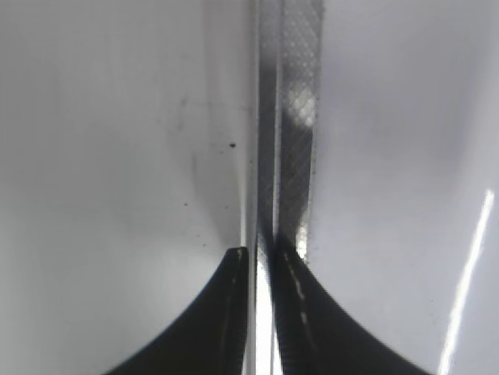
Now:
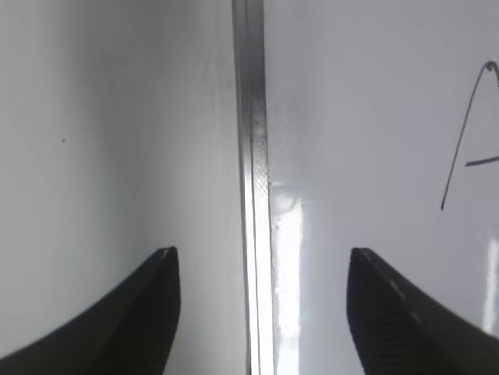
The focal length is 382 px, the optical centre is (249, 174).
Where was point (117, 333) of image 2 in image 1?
on the gripper
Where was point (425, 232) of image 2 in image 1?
out of view
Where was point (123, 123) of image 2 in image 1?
[13, 215]
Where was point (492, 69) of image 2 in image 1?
out of view
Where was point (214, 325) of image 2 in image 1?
out of view
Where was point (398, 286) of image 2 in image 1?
on the gripper
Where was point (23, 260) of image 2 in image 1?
out of view
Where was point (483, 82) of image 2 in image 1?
out of view
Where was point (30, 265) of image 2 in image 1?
out of view
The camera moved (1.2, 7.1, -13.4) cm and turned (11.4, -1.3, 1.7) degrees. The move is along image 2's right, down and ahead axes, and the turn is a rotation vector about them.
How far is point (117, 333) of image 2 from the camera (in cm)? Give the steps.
In image 1: it moves with the camera, so can't triangulate
Depth by eye ≈ 7.6 cm
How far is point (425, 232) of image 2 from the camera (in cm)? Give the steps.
In image 1: out of view, so can't triangulate
Depth by eye ≈ 27.0 cm
